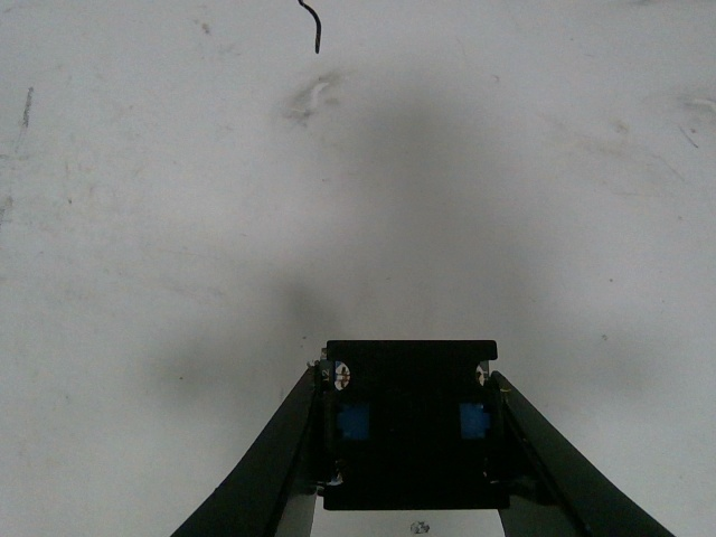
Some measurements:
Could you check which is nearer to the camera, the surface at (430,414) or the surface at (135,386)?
The surface at (430,414)

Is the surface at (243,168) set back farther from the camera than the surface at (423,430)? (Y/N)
Y

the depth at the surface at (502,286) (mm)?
166 mm

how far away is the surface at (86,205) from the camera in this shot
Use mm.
174 mm

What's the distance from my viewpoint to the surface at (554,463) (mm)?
72 mm

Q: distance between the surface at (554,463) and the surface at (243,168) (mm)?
152 mm

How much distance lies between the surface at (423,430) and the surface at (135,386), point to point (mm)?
115 mm

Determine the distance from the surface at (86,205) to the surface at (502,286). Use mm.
164 mm

